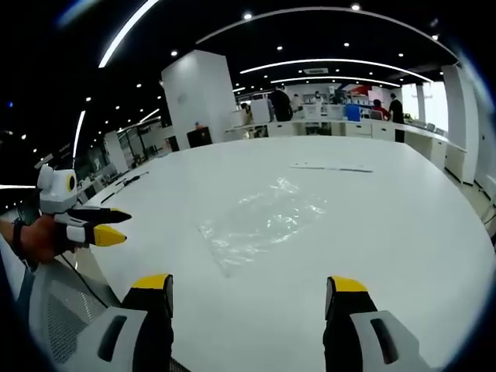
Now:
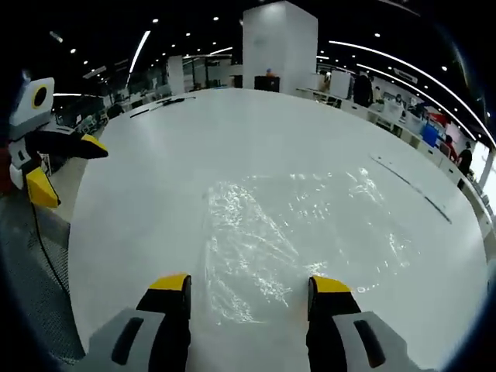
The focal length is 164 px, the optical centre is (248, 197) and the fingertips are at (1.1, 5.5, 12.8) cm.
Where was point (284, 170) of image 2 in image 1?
[235, 200]
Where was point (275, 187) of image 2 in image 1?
[233, 211]
